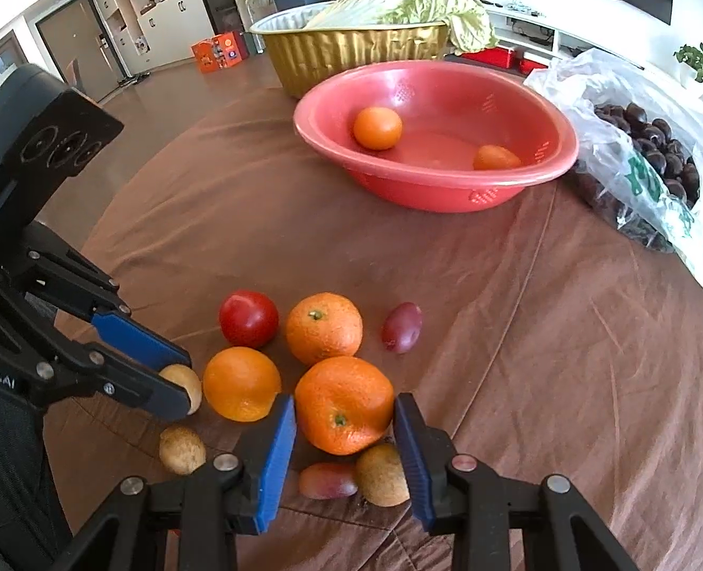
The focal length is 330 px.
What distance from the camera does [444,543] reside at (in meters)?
0.102

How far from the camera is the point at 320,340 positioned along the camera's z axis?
0.139m

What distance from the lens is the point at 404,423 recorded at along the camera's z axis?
97mm

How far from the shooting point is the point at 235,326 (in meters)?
0.151

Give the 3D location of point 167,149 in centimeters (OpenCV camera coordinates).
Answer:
(-22.7, -17.7, 33.4)

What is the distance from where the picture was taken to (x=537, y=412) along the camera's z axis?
0.424 ft

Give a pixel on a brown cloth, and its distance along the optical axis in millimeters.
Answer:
(527, 323), 156 millimeters

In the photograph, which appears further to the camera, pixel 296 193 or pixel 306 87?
pixel 306 87

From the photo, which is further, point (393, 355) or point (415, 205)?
point (415, 205)

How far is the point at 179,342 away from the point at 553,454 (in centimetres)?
21.4

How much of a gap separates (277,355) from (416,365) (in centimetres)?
7.1

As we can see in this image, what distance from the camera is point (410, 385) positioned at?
0.480 ft

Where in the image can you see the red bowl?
(517,180)

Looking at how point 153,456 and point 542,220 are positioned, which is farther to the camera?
point 542,220

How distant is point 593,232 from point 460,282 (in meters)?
0.121

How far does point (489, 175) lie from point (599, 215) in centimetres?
13.7

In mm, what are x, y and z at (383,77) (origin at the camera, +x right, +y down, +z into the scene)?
(29, -185, 244)

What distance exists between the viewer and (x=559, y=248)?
0.595 ft

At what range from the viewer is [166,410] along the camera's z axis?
4.72 inches

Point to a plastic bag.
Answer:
[660,175]

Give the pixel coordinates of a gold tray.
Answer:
(342, 56)

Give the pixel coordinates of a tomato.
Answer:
(249, 318)

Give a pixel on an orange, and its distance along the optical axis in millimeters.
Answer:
(343, 404), 112 millimeters
